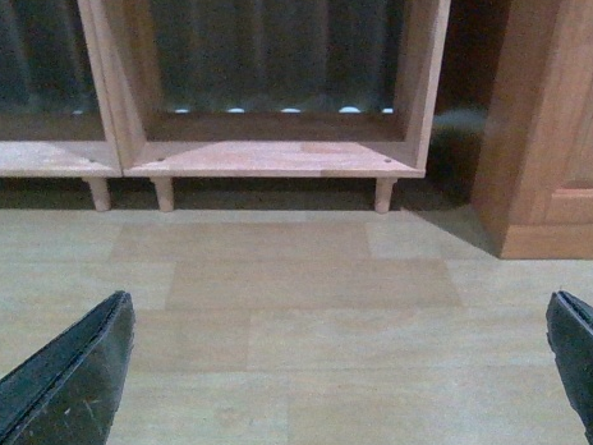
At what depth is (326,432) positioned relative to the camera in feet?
2.206

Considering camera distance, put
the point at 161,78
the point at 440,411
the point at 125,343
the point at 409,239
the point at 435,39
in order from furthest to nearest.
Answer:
the point at 161,78, the point at 409,239, the point at 435,39, the point at 440,411, the point at 125,343

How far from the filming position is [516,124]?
864 millimetres

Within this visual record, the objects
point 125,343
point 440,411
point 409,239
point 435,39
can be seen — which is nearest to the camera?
point 125,343

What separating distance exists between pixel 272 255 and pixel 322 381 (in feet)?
0.960

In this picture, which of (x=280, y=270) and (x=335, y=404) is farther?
(x=280, y=270)

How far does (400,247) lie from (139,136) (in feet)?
1.897

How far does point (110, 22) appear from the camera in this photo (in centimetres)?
85.9

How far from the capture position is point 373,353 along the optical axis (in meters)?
0.783

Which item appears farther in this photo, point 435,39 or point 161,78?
point 161,78

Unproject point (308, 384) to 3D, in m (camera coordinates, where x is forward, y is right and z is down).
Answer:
(0.737, 0.017, 0.230)

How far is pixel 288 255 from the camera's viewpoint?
967 millimetres

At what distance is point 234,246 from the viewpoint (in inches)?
38.81

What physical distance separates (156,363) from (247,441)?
192 mm

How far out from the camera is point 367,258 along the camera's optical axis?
3.139 ft

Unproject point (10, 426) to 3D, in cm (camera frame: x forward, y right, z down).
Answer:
(6.7, -3.7, 2.6)

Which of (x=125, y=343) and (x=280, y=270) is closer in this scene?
(x=125, y=343)

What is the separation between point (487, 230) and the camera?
1014 mm

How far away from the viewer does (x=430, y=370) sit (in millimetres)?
754

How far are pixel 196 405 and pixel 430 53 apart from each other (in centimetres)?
68.4

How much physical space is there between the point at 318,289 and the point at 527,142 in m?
0.432

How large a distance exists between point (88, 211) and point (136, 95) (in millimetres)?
263

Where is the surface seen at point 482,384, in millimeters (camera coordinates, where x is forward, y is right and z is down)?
(731, 264, 229)
